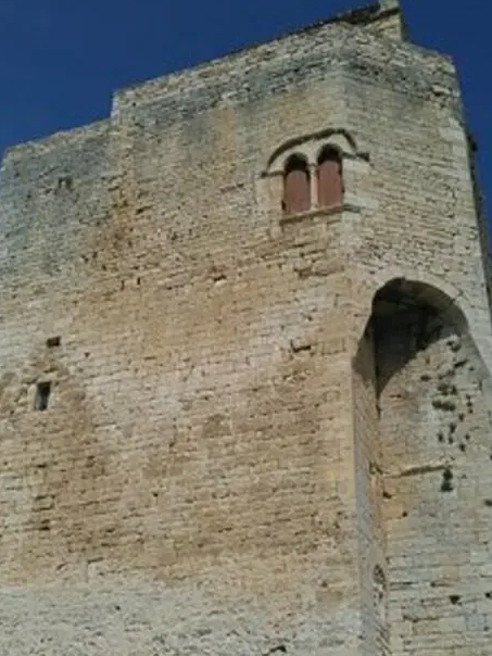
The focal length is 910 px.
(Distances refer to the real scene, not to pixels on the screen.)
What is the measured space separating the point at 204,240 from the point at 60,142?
3.40 metres

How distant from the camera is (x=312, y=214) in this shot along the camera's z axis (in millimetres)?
10306

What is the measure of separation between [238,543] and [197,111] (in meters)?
6.00

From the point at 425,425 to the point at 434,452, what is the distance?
1.16 feet

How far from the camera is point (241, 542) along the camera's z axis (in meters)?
8.63

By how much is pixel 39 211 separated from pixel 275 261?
4.02 meters

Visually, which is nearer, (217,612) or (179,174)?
(217,612)

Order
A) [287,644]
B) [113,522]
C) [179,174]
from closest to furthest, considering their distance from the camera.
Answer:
[287,644] < [113,522] < [179,174]

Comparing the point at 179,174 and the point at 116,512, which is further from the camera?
the point at 179,174

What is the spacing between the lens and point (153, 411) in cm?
995

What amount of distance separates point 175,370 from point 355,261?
2313 mm

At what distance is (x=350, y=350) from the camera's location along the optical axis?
920cm

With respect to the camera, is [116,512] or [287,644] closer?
[287,644]

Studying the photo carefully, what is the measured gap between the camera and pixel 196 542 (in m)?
8.86

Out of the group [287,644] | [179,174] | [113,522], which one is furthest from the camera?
[179,174]

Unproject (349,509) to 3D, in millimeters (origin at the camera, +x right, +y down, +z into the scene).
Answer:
(950, 1675, 8307)

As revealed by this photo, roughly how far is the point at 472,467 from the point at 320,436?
1.74 meters

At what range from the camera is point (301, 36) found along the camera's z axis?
464 inches

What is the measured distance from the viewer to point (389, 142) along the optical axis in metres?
10.9

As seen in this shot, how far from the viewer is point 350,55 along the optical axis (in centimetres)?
1134

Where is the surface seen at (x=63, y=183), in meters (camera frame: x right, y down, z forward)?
(-2.49, -1.98, 12.62)

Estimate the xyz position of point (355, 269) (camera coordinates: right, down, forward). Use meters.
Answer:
(1.17, -0.62, 9.70)

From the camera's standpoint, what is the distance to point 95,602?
9018mm
